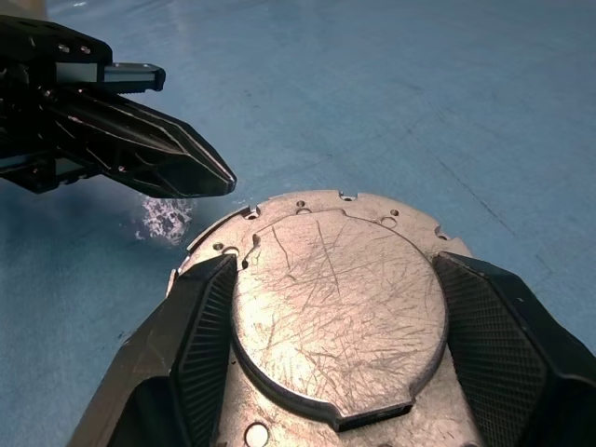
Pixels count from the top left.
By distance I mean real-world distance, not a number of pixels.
The distance of pixel (107, 73) from pixel (562, 85) is about 29.4 cm.
Along the optical axis, pixel (562, 85) is offset behind pixel (122, 112) by 13.1 cm.
Pixel (107, 73) lies at roughly 15.2 cm from the camera.
